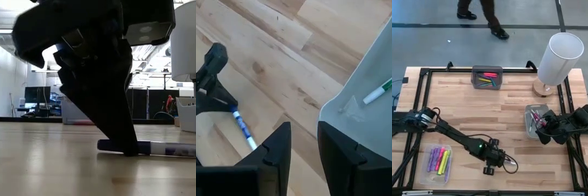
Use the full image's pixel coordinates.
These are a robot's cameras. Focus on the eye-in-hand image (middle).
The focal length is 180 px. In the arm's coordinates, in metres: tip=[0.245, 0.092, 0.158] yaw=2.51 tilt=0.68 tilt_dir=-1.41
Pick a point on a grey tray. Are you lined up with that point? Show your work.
Grey tray: at (367, 119)
Where the gripper would land, going straight down: (354, 121)
Error right in the picture ≈ 0.017 m
Error up in the picture ≈ 0.002 m
Picture right, in the arm's axes = (cos(yaw), sin(yaw)) = (cos(2.51), sin(2.51)) = (-0.807, 0.590)
Picture up, in the arm's axes = (-sin(yaw), cos(yaw)) = (-0.590, -0.807)
Move = error right · picture right + error up · picture up = 0.017 · (-0.807, 0.590) + 0.002 · (-0.590, -0.807) = (-0.015, 0.008) m
New position = tip + move = (0.245, 0.092) + (-0.015, 0.008) = (0.230, 0.100) m
Length of the move = √((-0.015)² + 0.008²) = 0.017 m
Lined up (within 0.02 m)? 0.017 < 0.02, so yes
